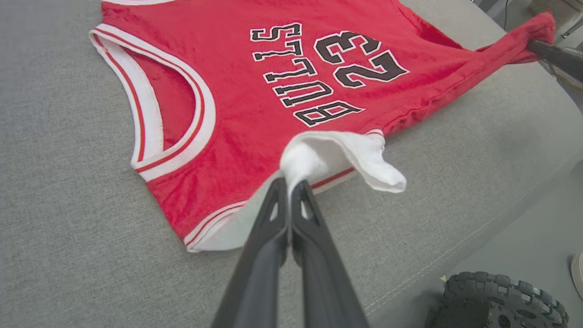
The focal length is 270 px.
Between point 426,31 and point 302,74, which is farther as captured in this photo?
point 426,31

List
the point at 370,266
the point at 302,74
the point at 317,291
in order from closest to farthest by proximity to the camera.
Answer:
the point at 317,291
the point at 370,266
the point at 302,74

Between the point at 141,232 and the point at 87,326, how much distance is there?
67 millimetres

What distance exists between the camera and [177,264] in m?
0.194

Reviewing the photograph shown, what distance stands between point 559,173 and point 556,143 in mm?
56

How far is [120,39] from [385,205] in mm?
303

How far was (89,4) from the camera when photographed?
28.5cm

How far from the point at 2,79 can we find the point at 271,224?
29.9 cm

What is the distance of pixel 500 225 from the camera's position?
12.79 inches

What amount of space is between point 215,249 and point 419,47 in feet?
1.170

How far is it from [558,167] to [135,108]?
0.563 m

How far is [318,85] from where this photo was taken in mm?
299

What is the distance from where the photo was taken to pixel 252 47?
30.4cm

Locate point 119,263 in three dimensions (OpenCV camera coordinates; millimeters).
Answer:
(-122, 71, 183)

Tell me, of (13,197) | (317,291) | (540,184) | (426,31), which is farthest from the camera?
(426,31)

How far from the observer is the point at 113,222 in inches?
7.54

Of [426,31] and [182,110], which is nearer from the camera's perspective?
[182,110]

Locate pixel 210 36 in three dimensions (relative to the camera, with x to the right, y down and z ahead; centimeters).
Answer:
(-9.0, -14.1, 29.4)

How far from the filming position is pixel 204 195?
0.704 feet

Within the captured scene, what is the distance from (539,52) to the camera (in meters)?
0.296

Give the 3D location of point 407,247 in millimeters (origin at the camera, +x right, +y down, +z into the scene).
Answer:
(114, 82, 266)

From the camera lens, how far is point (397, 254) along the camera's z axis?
25.9 cm

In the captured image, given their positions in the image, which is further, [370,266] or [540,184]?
[540,184]
